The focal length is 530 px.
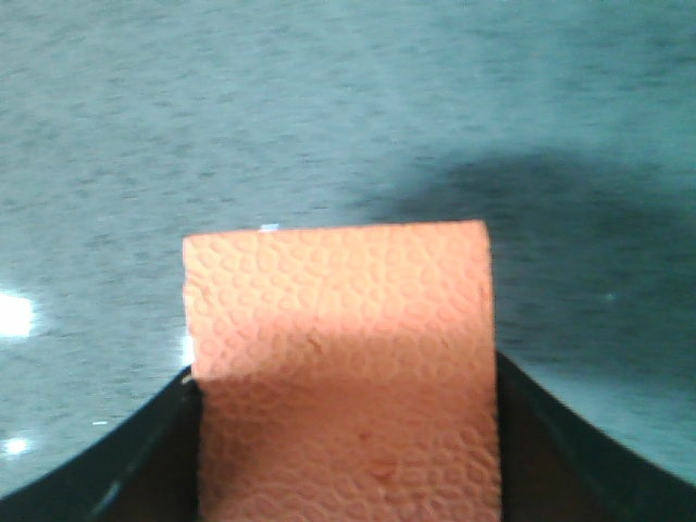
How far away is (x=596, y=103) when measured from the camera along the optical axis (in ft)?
0.636

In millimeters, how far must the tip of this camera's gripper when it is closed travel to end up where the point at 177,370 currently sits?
143

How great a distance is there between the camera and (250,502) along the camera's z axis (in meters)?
0.076

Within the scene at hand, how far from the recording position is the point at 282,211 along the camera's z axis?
22.4cm

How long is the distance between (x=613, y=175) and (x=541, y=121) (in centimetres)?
3.2

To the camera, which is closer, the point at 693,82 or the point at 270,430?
the point at 270,430

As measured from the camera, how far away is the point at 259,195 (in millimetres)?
227

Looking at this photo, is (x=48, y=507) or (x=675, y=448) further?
(x=675, y=448)

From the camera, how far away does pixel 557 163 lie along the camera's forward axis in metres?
0.197

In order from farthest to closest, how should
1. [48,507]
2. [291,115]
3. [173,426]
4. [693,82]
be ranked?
[291,115]
[693,82]
[173,426]
[48,507]

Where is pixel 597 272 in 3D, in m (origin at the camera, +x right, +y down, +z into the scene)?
(0.091, 0.009, 0.193)

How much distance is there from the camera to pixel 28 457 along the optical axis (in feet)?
0.842

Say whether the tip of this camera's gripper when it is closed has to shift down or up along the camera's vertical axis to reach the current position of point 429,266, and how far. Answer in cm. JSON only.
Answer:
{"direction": "up", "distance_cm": 2.8}

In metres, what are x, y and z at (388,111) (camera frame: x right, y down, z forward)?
(0.018, -0.054, 0.213)

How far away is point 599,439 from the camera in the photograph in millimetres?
76

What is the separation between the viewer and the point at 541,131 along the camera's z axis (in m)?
0.198

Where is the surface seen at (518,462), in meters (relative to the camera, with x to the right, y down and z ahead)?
(0.023, 0.029, 0.073)

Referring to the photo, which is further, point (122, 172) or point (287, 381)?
point (122, 172)

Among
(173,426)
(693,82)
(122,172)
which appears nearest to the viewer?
(173,426)

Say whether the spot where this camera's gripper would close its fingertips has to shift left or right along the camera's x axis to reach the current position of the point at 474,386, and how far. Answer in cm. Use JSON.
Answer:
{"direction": "right", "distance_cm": 2.0}

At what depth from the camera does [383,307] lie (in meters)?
0.098

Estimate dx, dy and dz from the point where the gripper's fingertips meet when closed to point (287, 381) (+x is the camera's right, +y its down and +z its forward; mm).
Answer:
(-13, -8, -19)

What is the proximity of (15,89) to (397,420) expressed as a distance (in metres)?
0.257

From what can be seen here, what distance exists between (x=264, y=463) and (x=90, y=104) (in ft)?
0.709

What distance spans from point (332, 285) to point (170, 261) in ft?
0.514

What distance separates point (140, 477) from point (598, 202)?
176 mm

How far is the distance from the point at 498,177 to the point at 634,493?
15.0cm
